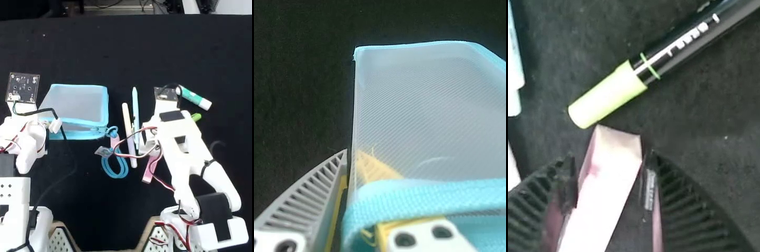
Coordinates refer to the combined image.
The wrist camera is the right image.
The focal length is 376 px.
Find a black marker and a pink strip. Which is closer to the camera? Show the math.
Black marker: at (734, 14), depth ≈ 11.1 cm
Pink strip: at (601, 214), depth ≈ 13.7 cm
Comparison: 11.1 < 13.7
Closer to the camera: black marker
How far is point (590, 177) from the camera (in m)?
0.13
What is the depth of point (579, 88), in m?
0.13
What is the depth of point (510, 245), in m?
0.09
